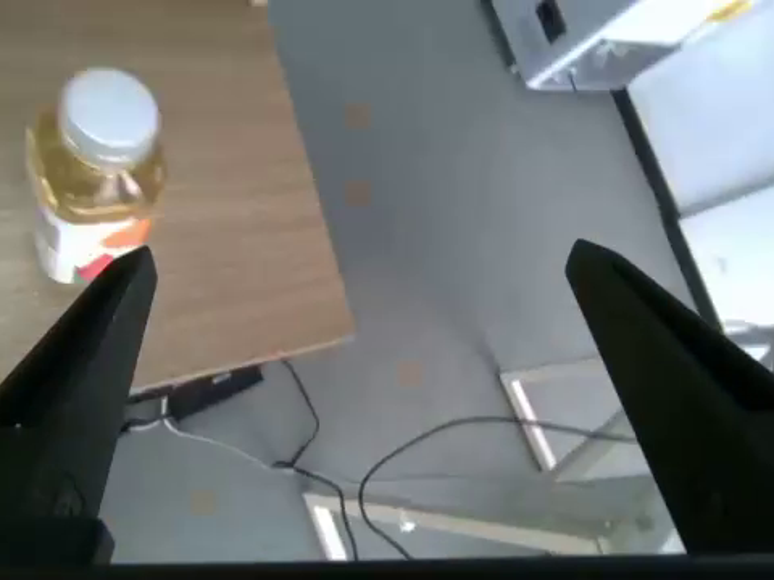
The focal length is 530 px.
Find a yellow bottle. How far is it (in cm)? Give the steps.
Pixel: (94, 178)
Opposite edges: (32, 179), (164, 169)
Size in pixels = √((164 − 32)² + (179 − 169)²) = 132 px
Actual size ≈ 6.1 cm
Distance from the camera = focal length × actual size ÷ size in pixels = 530 × 6.1 ÷ 132 = 24.5 cm
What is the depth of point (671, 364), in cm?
8.6
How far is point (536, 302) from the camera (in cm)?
171.9
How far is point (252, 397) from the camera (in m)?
1.12
